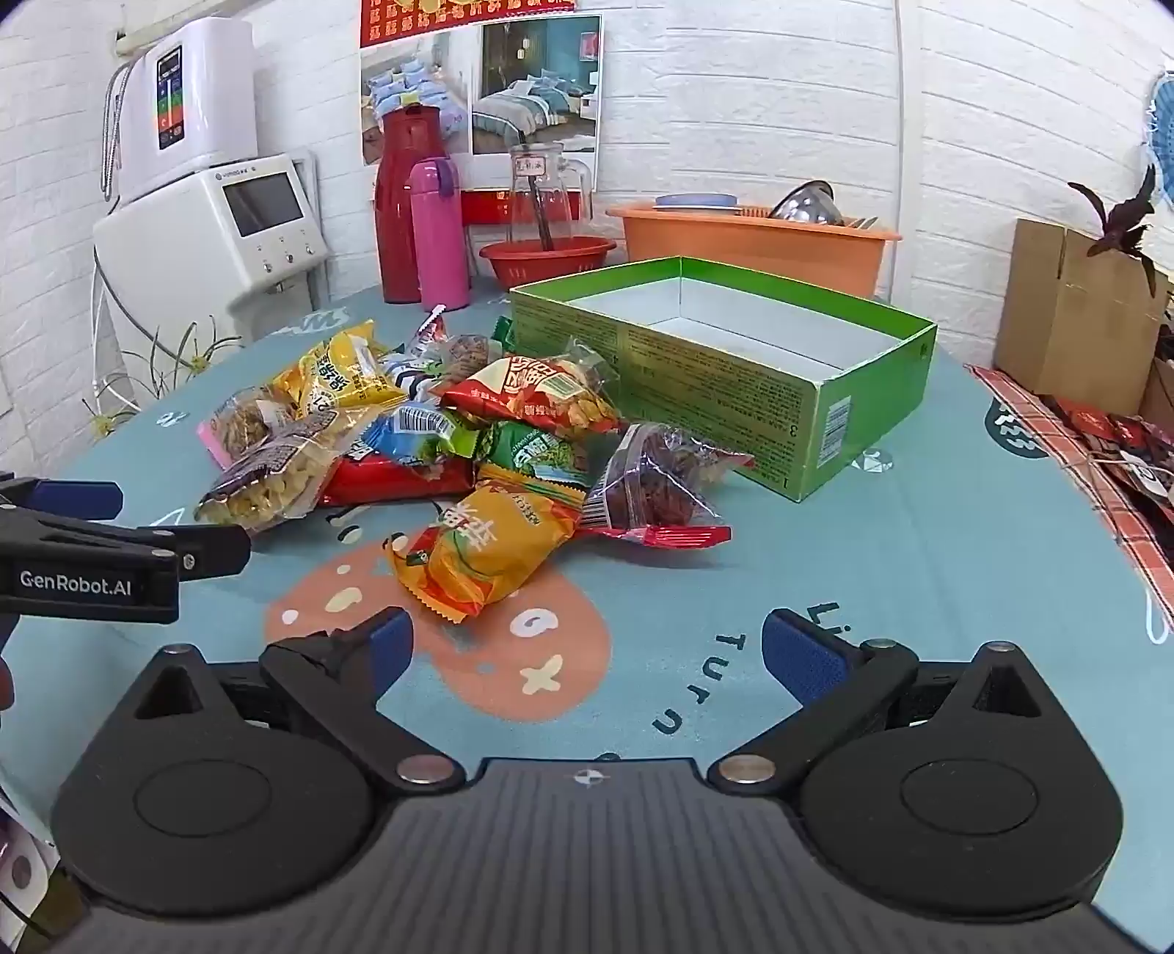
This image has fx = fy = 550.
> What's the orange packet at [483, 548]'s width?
1.7 inches
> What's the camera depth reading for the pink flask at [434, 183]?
22.1 inches
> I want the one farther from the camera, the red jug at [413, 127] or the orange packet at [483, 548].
the red jug
